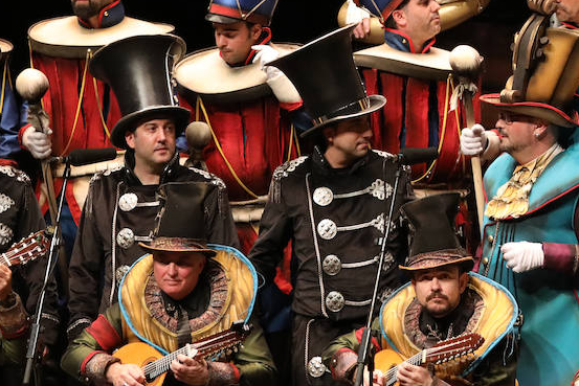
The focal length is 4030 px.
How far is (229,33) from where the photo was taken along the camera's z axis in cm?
1593

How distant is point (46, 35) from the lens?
54.8 ft

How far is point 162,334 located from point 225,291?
28 cm

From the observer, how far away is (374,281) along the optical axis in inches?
562

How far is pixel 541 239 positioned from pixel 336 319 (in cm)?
78

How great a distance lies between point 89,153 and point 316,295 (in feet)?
3.36

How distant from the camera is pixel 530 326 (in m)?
14.1

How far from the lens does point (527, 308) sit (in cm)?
1419

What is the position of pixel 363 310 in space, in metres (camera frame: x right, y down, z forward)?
(0.26, 0.41, 14.16)

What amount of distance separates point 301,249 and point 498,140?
84cm

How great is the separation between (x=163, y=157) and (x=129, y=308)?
3.73ft

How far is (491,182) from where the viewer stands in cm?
1469

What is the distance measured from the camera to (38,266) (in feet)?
49.4

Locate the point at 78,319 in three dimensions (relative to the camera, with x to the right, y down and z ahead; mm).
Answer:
(-763, 457, 14523)

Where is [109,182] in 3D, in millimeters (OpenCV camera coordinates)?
(-675, -39, 15079)

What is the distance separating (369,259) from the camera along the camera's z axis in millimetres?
14335

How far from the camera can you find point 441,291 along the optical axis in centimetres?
1327

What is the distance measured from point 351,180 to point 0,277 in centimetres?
139
